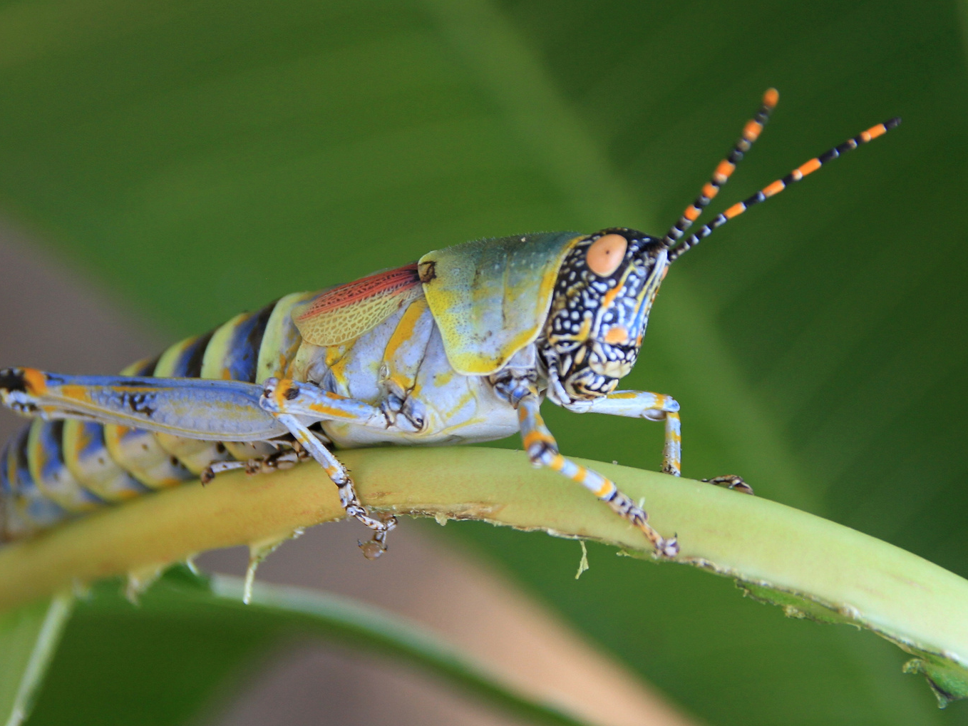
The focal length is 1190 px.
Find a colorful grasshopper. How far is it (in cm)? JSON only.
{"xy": [374, 374], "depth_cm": 5.6}
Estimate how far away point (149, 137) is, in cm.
6.6
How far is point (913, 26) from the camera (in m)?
0.055
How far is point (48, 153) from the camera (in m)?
0.066
